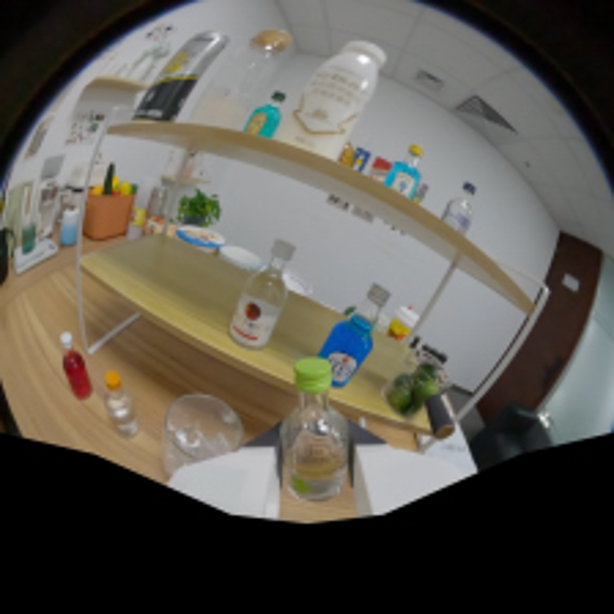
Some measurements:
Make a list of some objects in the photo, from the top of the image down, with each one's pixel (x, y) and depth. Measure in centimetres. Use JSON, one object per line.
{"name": "small teal bottle", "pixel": [264, 119], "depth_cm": 21.9}
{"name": "small teal bottle", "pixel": [404, 176], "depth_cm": 22.4}
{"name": "green potted plant", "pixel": [198, 209], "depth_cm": 123.8}
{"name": "clear liquor bottle", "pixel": [459, 212], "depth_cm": 22.9}
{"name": "white bottle", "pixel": [259, 308], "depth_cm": 19.3}
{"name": "small teal bottle", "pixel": [349, 341], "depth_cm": 19.7}
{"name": "small bottle with orange cap", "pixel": [116, 401], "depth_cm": 17.0}
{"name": "clear drinking glass", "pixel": [195, 426], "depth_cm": 19.3}

